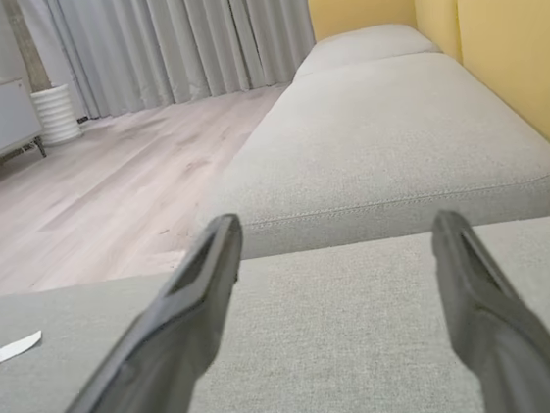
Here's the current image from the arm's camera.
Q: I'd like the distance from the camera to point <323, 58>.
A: 1963 millimeters
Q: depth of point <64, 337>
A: 427 millimeters
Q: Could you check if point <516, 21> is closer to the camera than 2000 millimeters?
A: yes
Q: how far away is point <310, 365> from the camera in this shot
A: 308 millimeters
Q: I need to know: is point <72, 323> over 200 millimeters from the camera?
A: yes
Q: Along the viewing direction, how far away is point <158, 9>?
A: 3659 millimeters
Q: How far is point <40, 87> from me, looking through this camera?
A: 3332 millimeters
